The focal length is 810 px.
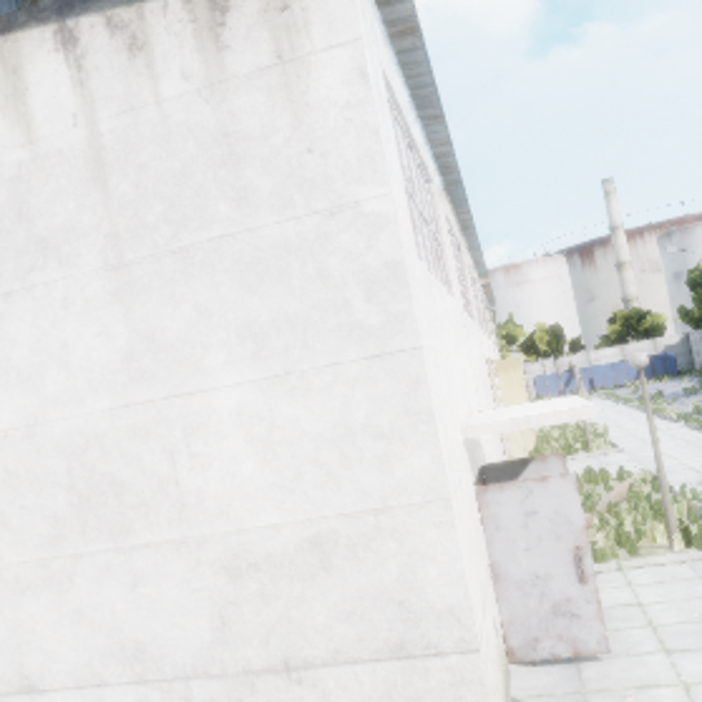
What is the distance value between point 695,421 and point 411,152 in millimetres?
25103

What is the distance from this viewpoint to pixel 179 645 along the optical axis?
24.4ft

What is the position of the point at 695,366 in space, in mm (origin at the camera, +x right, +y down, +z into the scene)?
(31533, 1629, 77978)

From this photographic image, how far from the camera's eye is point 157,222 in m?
7.56

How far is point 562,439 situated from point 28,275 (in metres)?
27.8

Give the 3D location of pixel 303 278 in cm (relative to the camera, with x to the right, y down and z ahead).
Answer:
(-46, -64, 728)

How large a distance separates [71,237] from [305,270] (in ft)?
7.86

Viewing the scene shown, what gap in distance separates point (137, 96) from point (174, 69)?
446 mm

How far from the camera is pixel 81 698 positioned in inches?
300

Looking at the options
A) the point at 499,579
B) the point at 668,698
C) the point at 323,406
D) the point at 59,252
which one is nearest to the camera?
the point at 323,406

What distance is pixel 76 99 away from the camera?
25.4ft

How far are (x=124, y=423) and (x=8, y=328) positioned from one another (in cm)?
159

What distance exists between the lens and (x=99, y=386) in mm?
7648

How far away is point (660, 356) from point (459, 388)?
66.5 metres

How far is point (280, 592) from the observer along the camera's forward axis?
7.26 meters

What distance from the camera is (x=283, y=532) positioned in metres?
7.27

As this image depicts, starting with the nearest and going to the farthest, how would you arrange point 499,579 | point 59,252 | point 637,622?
point 59,252, point 499,579, point 637,622

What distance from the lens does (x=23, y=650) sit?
7.75 m

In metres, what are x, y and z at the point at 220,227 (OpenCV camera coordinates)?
(-1.24, -1.13, 7.44)

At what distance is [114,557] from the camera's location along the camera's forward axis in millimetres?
7582

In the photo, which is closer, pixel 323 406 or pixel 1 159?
pixel 323 406

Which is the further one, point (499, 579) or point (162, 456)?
point (499, 579)
